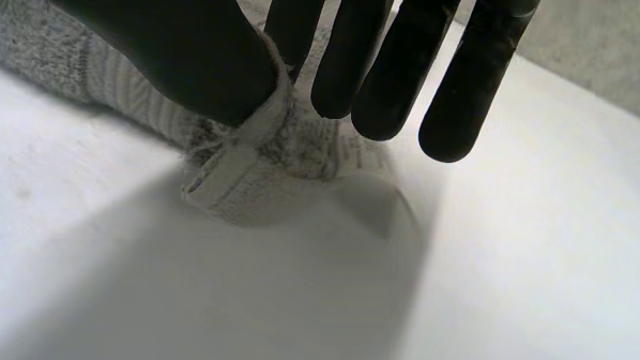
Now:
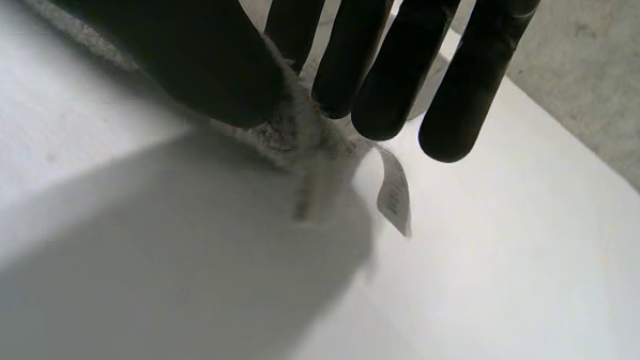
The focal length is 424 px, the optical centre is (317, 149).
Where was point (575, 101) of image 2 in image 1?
[555, 44]
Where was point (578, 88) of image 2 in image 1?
[555, 30]
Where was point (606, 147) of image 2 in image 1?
[597, 81]
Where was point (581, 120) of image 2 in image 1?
[566, 61]
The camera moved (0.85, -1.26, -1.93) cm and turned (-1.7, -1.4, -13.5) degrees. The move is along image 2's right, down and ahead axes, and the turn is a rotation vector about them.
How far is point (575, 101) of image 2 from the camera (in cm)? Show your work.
Same point in image 1: (555, 44)
Lens distortion: small
Corrected for the turn = (555, 44) rotated by (1.7, 1.4, 13.5) degrees = (590, 90)
Parallax in x = 590 - 575 = 15 px
Pixels from centre = 590 - 317 = 273 px
Depth = (focal length · move right - pixels from centre · move ahead) / parallax = (424 · 0.85 - 273 · (-1.93)) / 15 = (360.4 - (-526.89)) / 15 = 887.29 / 15 = 59.2 cm
